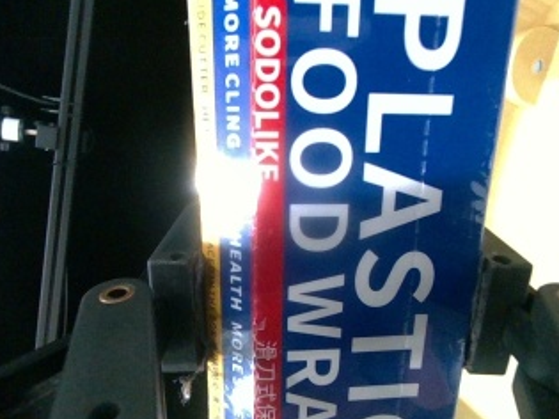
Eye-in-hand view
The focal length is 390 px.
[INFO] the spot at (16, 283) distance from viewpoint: 82.0cm
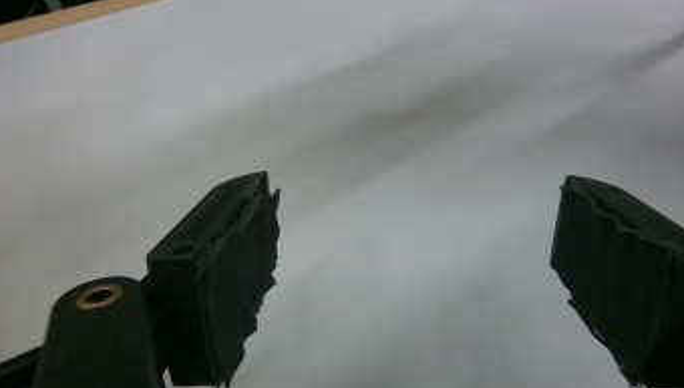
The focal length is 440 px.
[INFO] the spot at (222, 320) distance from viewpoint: 7.6cm
